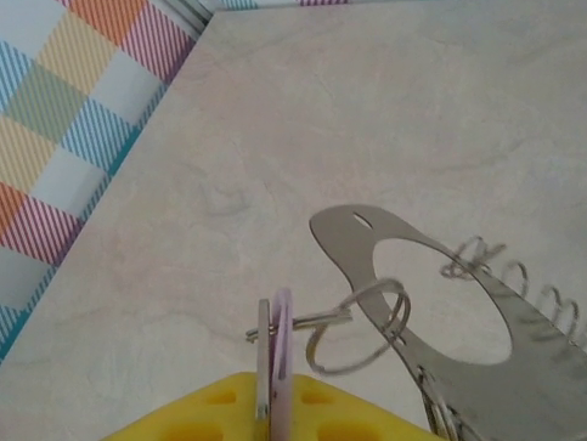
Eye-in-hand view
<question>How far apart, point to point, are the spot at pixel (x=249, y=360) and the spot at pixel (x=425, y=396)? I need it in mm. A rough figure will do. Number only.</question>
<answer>148</answer>
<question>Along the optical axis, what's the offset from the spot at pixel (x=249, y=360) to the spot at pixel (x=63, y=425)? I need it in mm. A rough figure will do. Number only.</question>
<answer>127</answer>
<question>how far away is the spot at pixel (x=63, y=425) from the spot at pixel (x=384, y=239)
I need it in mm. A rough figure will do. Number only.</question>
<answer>412</answer>
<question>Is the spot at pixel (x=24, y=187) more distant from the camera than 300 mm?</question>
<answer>yes</answer>
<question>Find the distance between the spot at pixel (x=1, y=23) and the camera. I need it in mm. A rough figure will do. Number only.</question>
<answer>607</answer>
